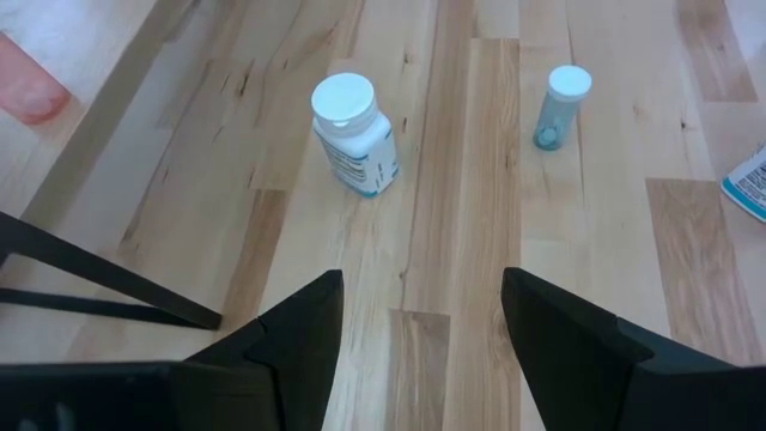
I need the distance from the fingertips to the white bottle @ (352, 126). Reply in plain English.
I'd put it at 0.147m.

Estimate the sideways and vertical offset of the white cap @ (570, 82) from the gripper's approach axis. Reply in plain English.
The gripper should go 0.107m to the right and 0.054m up.

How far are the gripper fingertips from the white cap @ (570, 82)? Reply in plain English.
Something like 0.205m.

